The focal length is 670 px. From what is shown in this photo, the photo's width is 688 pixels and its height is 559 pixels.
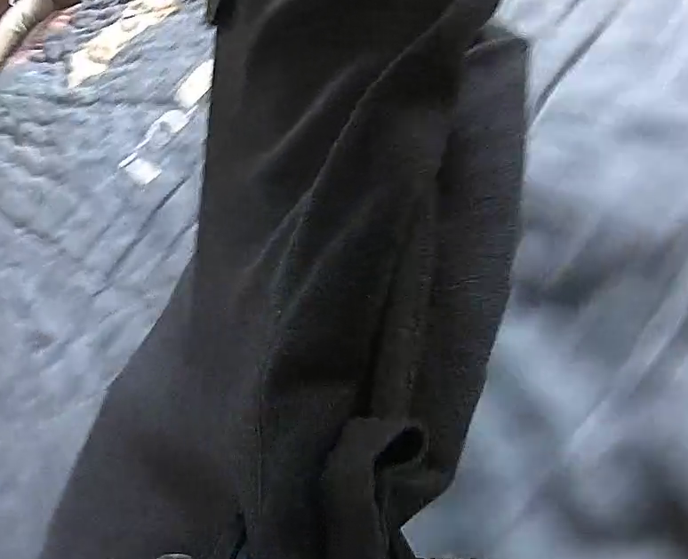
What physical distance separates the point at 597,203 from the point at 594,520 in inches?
4.58

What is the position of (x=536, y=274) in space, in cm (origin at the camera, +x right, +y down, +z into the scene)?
(7.0, -0.3, 23.7)

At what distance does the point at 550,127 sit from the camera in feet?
0.889

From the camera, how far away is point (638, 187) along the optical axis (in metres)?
0.230

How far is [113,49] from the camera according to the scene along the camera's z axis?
2.634 ft

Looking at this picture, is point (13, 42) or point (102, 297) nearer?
point (102, 297)

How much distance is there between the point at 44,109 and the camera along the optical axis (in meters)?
0.832

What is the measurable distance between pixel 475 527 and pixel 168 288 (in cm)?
24.6

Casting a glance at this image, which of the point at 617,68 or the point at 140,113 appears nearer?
the point at 617,68

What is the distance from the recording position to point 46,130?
2.504ft

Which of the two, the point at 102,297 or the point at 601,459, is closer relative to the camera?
the point at 601,459

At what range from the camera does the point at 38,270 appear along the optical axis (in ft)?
1.679

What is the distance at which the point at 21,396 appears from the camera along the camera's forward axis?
1.343ft

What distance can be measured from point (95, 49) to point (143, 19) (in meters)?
0.116

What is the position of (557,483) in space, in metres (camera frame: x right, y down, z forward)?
(0.066, 0.061, 0.190)

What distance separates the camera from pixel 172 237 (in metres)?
0.413

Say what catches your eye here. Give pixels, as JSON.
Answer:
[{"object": "dark cloth", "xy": [351, 210]}]

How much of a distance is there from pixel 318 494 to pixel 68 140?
25.99 inches
